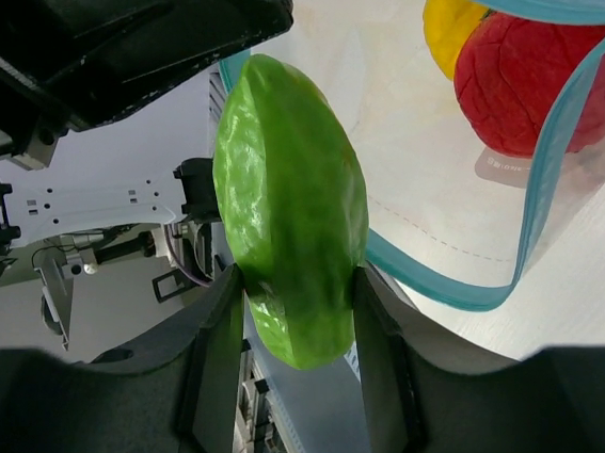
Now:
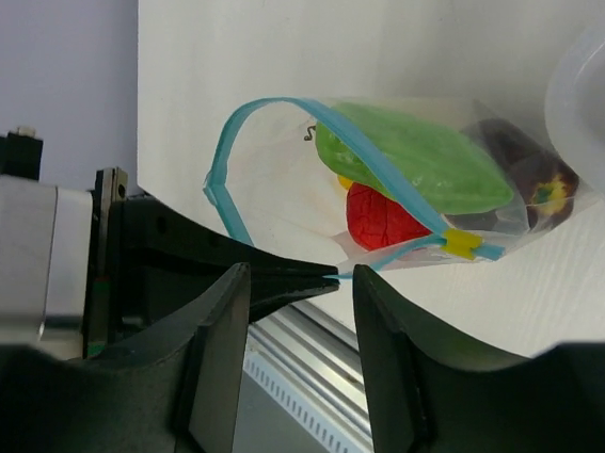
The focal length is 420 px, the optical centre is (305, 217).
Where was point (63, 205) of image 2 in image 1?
moved
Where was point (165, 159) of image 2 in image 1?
hidden
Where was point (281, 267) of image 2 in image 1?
moved
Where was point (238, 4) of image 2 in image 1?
out of view
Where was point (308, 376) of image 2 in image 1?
hidden
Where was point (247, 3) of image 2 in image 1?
out of view
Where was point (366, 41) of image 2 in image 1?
out of view
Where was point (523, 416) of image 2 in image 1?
on the gripper
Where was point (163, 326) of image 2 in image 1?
on the gripper
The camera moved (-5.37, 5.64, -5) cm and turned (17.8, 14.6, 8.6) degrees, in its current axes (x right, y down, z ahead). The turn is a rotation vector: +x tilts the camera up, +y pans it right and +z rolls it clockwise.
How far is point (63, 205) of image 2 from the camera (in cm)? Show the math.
Same point in image 1: it moved, so can't triangulate
Depth by eye ≈ 15.0 cm
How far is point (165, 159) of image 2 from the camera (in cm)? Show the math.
Same point in image 1: hidden, so can't triangulate
Depth by eye ≈ 68.8 cm
